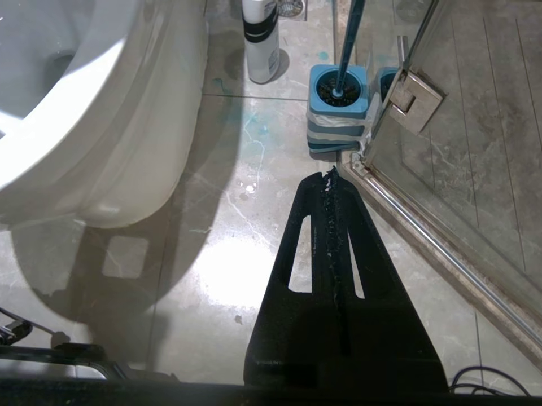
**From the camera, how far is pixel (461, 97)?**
Looks like 40.9 cm.

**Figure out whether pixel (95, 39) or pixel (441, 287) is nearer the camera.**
Pixel (95, 39), it seems.

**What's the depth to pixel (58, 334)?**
Depth: 68.0 cm.

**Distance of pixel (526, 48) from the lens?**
Roughly 32.2 cm.

